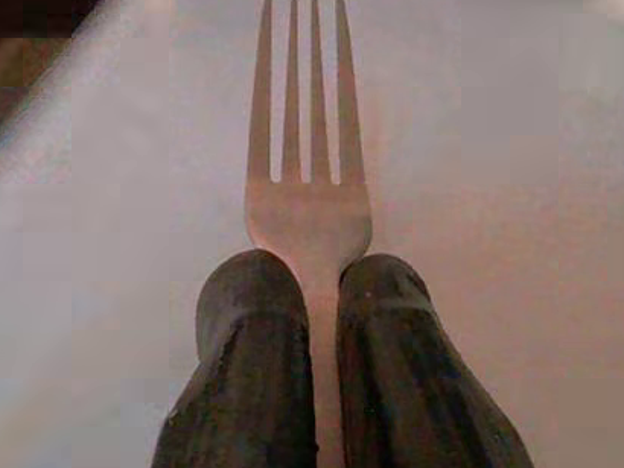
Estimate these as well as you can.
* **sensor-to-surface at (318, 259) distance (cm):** 11.1
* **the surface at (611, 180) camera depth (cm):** 13.9
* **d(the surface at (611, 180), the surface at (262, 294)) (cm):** 9.3
